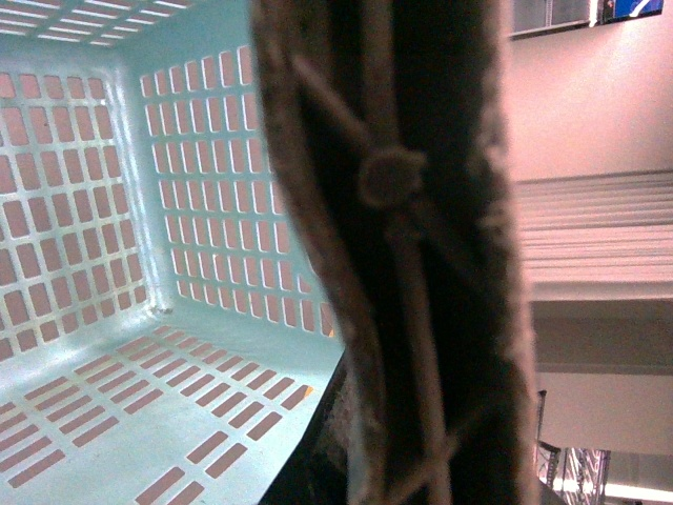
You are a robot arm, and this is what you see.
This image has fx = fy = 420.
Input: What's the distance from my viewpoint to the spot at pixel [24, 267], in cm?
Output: About 26.7 cm.
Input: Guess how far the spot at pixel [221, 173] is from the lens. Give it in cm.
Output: About 28.7 cm.
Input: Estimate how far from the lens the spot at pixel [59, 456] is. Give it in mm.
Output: About 232 mm.
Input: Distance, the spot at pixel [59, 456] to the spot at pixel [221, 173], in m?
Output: About 0.193 m.
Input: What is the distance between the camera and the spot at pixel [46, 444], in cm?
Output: About 24.0 cm.
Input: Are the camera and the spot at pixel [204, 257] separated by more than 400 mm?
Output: No.
